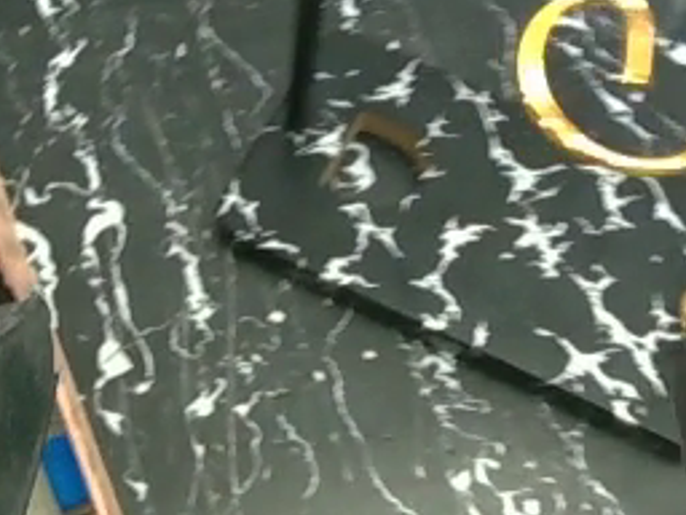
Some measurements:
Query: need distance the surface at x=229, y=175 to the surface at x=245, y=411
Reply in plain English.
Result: Taking depth into account, the surface at x=229, y=175 and the surface at x=245, y=411 are 126 mm apart.
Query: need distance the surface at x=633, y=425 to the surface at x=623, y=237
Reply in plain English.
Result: Taking depth into account, the surface at x=633, y=425 and the surface at x=623, y=237 are 96 mm apart.
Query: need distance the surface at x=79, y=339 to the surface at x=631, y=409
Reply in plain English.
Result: Taking depth into account, the surface at x=79, y=339 and the surface at x=631, y=409 are 262 mm apart.
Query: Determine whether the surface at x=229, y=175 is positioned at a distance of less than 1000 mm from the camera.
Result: yes
